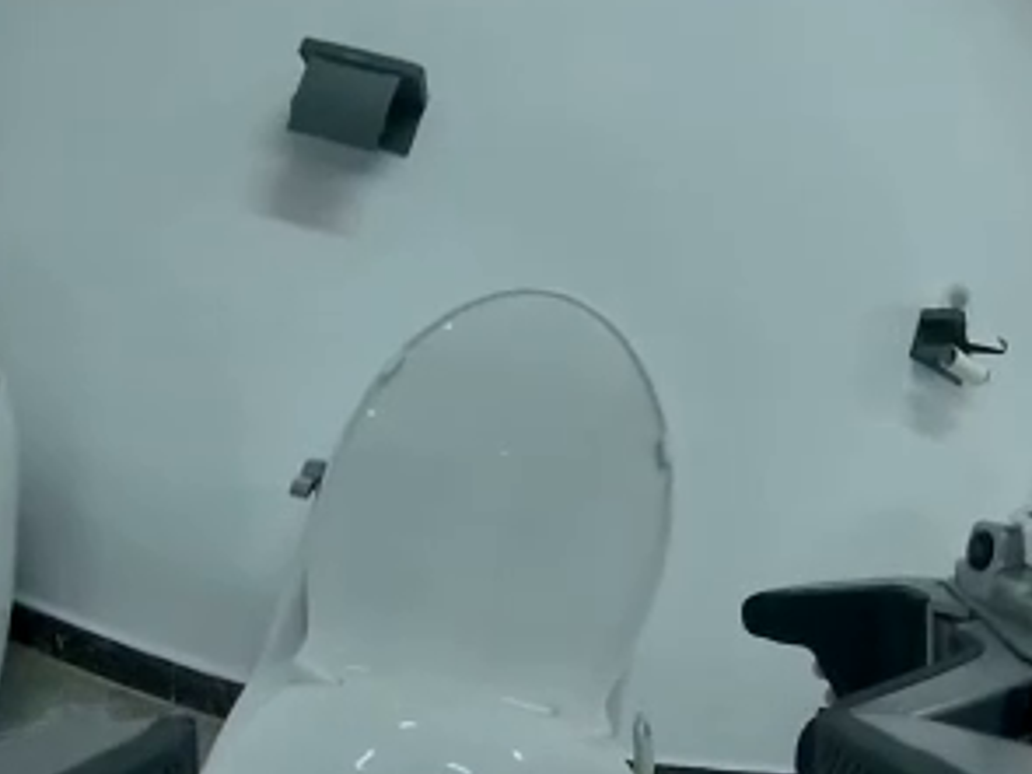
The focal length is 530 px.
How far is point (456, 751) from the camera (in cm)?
41.4
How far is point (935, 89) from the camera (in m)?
0.773
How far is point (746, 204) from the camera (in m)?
0.780
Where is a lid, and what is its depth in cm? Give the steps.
Pixel: (491, 520)
Edge pixels: (328, 463), (670, 522)
Size in pixels = √((670 − 328)² + (522 − 463)²) = 347 px
Physical size ≈ 34.6 cm
Distance = focal length × physical size / size in pixels = 530 × 34.6 / 347 = 52.8 cm
